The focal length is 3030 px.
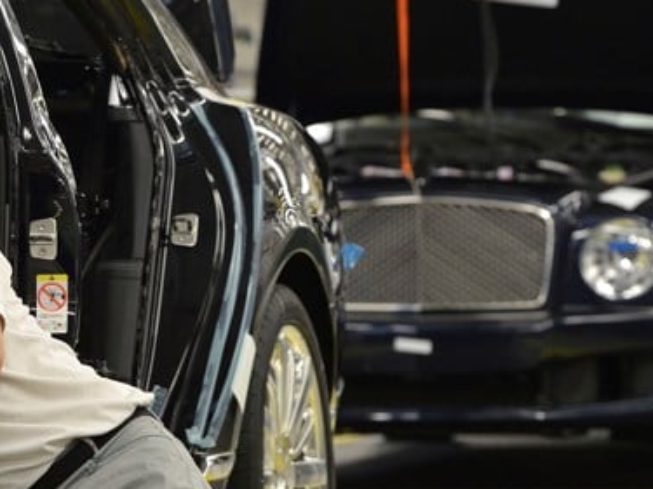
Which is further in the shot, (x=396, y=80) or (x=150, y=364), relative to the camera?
(x=396, y=80)

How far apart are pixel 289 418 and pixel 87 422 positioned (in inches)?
50.1

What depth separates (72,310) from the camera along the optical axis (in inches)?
227

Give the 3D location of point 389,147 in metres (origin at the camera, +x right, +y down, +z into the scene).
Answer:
(0.22, -0.34, 10.73)

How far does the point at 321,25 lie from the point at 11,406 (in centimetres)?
542

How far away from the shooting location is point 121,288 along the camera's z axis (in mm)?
5999

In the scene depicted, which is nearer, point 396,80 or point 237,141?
point 237,141

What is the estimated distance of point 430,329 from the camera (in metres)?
10.1

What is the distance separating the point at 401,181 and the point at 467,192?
266 mm

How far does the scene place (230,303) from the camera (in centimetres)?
620

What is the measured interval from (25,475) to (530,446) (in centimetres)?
716

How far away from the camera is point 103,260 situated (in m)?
6.01

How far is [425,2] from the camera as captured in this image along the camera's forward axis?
10.6m

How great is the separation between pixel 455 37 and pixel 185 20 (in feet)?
12.2

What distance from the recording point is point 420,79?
431 inches

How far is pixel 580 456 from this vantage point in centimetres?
1186

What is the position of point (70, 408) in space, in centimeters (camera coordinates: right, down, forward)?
(-46, 29, 540)

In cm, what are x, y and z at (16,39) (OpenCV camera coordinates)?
(-58, -38, 567)

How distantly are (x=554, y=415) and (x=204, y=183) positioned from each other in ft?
13.1

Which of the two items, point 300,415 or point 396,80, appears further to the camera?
point 396,80

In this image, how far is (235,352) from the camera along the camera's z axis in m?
6.20
